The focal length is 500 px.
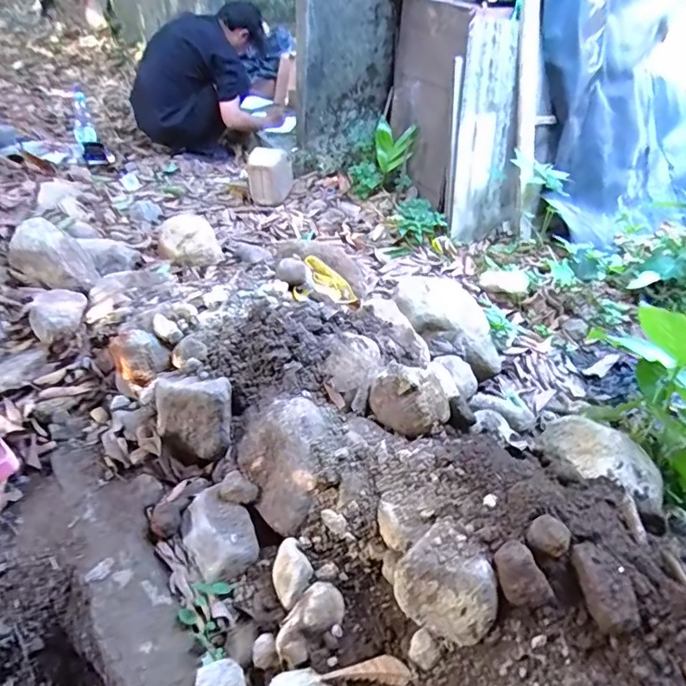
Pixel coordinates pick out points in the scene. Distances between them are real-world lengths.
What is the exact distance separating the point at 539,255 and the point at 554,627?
1.608 meters

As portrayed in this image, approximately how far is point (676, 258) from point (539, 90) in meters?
0.807

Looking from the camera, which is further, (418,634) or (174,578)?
(174,578)

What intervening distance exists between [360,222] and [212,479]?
54.92 inches

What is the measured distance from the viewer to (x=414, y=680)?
63.1cm

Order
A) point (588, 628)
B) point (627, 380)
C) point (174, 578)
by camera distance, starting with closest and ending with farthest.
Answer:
point (588, 628), point (174, 578), point (627, 380)

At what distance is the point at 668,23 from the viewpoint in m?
2.081

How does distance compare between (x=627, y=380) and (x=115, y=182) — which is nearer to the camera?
(x=627, y=380)

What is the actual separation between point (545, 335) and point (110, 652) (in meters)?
1.416

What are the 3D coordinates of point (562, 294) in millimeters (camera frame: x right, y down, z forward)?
(784, -175, 1772)

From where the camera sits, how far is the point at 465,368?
3.587 feet

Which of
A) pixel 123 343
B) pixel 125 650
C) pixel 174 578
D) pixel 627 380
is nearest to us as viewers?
pixel 125 650

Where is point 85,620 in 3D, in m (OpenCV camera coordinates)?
(-0.410, 0.442, 0.791)

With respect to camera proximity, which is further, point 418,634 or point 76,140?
point 76,140

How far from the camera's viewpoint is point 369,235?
2.033 m

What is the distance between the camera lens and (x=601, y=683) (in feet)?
1.806

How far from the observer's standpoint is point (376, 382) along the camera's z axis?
3.019ft

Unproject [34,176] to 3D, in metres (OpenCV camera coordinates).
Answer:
(-1.351, -0.732, 2.177)

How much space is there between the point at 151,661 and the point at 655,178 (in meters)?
2.466

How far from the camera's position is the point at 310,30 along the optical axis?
194.9 centimetres

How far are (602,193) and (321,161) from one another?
1.219 metres

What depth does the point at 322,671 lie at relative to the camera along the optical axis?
0.667 metres

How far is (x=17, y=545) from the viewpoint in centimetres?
88.6
